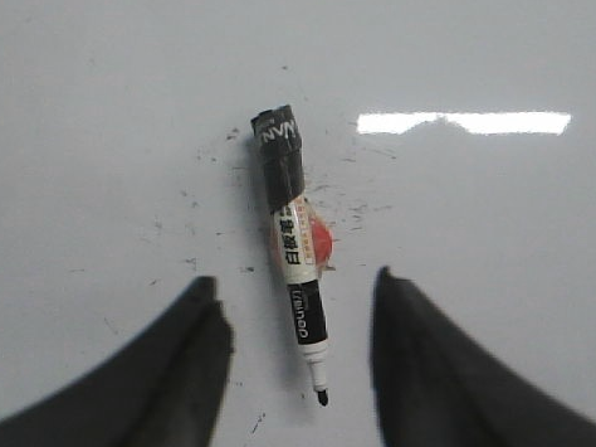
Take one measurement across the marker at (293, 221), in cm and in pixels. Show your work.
Real span ~ 13.0 cm
Opposite edges: (272, 109), (326, 386)
Apparent span = sqrt((326 - 272)**2 + (386 - 109)**2) = 282 px
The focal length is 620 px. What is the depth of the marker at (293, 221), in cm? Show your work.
Distance from the camera = focal length * real span / apparent span = 620 * 13.0 / 282 = 28.6 cm
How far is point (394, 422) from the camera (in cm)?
10.8
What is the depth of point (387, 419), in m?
0.113
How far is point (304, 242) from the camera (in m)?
0.280
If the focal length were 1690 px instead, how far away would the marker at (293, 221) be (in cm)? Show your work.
Distance from the camera = focal length * real span / apparent span = 1690 * 13.0 / 282 = 77.9 cm
